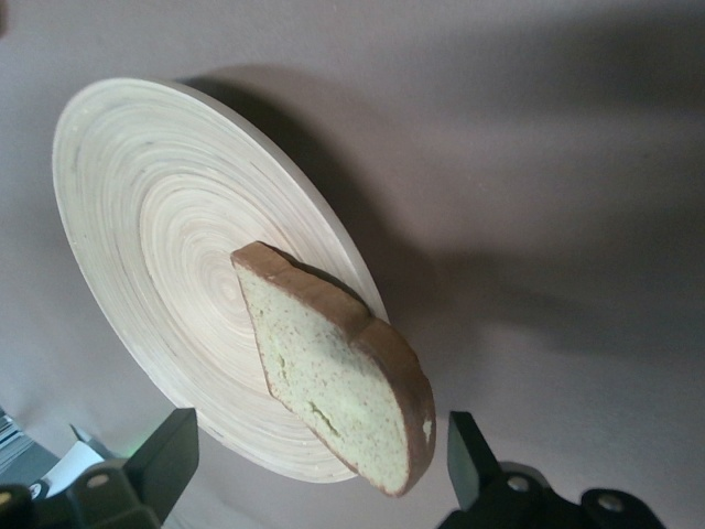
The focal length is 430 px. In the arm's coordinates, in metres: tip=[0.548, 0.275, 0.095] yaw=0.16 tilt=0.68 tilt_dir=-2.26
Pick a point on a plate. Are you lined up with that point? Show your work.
Plate: pixel (155, 208)
Where the gripper would land, going straight down: (365, 372)
Offset right in the picture ≈ -0.200 m
Offset up in the picture ≈ 0.016 m
Picture right, in the arm's axes = (cos(yaw), sin(yaw)) = (cos(0.16), sin(0.16)) = (0.987, 0.159)
Picture up, in the arm's axes = (-sin(yaw), cos(yaw)) = (-0.159, 0.987)
Move = offset right × picture right + offset up × picture up = -0.200 × (0.987, 0.159) + 0.016 × (-0.159, 0.987) = (-0.200, -0.016) m
Target = tip + move = (0.548, 0.275) + (-0.200, -0.016) = (0.348, 0.259) m
Length of the move = √((-0.200)² + (-0.016)²) = 0.201 m
Lined up (within 0.02 m)? 0.201 ≥ 0.02, so no
